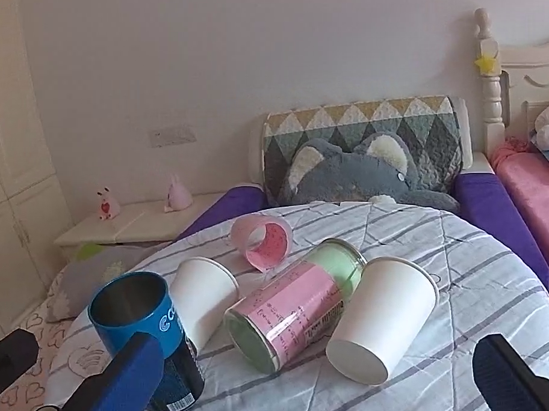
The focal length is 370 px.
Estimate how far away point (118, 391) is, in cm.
7.7
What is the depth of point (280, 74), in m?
1.276
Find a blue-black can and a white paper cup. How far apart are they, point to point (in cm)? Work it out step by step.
Blue-black can: at (133, 304), depth ≈ 25.6 cm
White paper cup: at (394, 298), depth ≈ 26.8 cm
Offset in the image plane ≈ 19.7 cm
Depth offset = 26.8 − 25.6 = 1.2 cm
Straight-line distance = √(offset in the image plane² + depth offset²) = √(19.7² + 1.2²) = 19.7 cm
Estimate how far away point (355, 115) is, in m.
1.170
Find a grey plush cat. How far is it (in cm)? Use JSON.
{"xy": [377, 171], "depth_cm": 102.7}
